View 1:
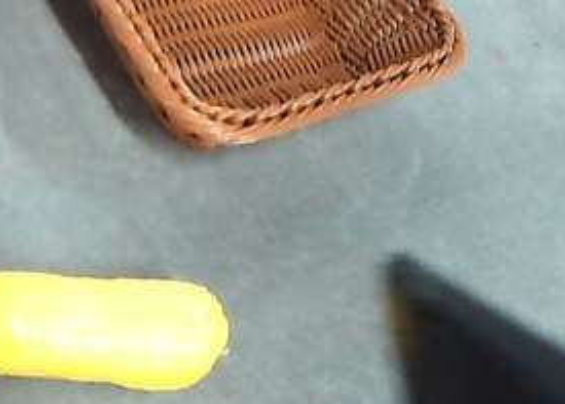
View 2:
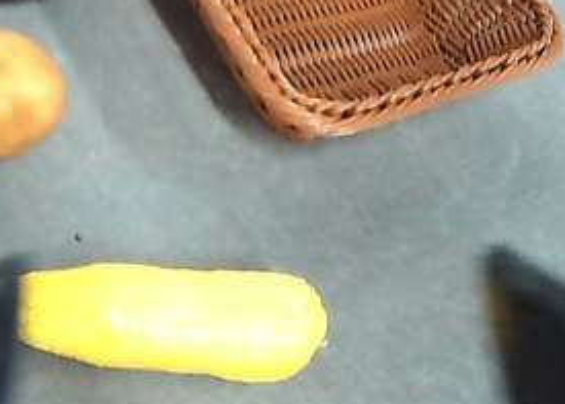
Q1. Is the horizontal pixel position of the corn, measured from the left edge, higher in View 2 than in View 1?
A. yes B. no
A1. A. yes

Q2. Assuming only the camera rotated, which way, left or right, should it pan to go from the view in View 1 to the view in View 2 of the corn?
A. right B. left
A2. B. left

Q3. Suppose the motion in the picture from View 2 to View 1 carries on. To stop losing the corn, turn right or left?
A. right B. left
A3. B. left

